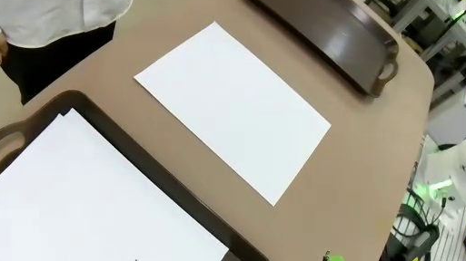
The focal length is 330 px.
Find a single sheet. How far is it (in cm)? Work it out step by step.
Pixel: (233, 111)
Edge pixels: (174, 49), (302, 166)
Span in pixels = √((302 - 174)² + (166 - 49)²) = 173 px
Physical span ≈ 29.6 cm
Distance from the camera = focal length × physical span / span in pixels = 330 × 29.6 / 173 = 56.5 cm
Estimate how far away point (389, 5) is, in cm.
252.8
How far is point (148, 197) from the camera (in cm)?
43.3
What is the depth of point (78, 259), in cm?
37.7
